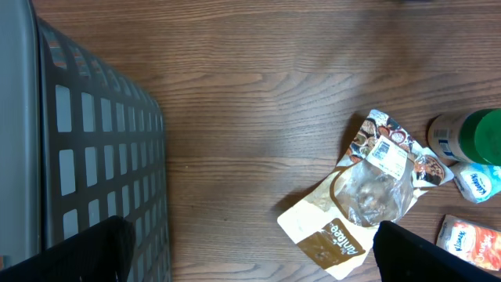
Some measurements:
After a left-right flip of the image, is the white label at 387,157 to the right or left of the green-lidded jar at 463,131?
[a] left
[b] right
[b] right
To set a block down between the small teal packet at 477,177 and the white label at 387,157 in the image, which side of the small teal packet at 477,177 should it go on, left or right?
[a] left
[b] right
[a] left
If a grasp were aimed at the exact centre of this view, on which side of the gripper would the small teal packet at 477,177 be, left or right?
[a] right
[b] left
[a] right
